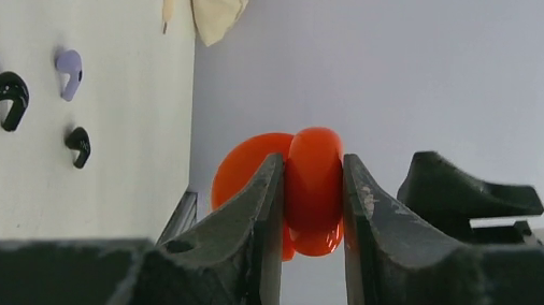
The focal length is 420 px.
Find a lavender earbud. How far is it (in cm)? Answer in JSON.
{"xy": [68, 63], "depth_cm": 25.5}
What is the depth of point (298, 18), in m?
0.74
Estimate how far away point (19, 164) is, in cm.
22.6
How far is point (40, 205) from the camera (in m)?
0.25
